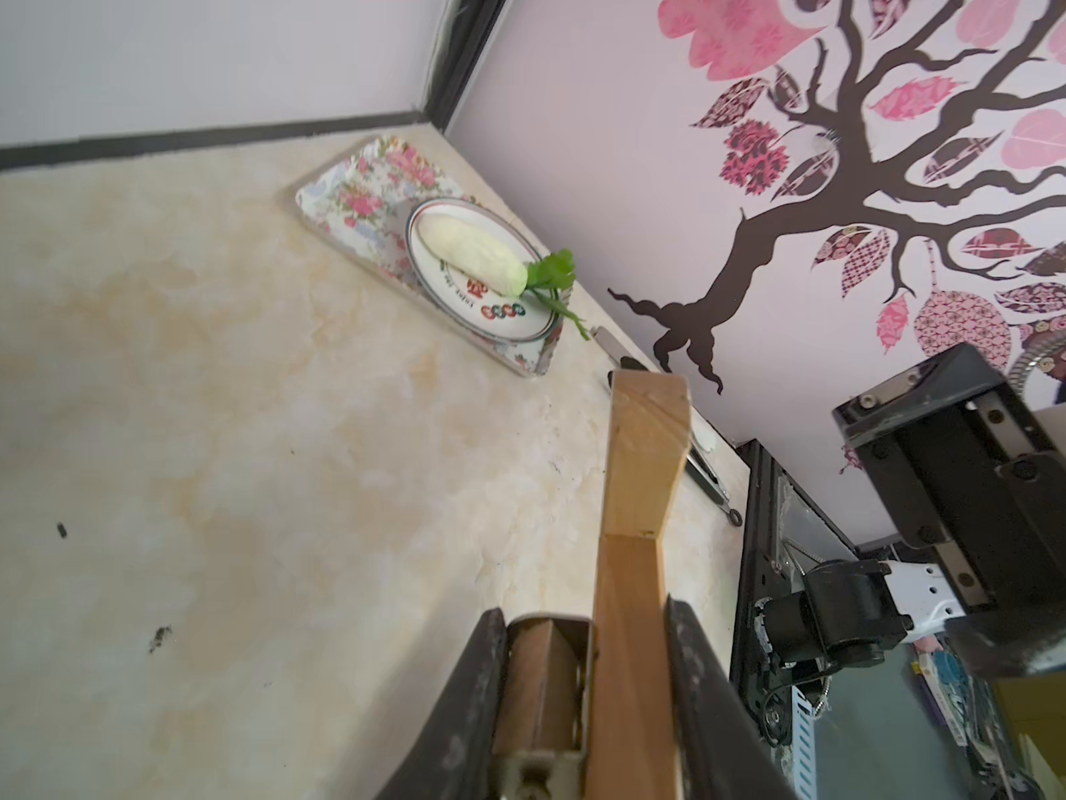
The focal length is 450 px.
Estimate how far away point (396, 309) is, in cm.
45.0
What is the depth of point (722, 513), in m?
0.631
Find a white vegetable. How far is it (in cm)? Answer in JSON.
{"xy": [471, 252], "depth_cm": 49.7}
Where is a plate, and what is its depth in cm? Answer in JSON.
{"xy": [520, 325], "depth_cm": 54.2}
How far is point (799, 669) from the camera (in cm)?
50.1
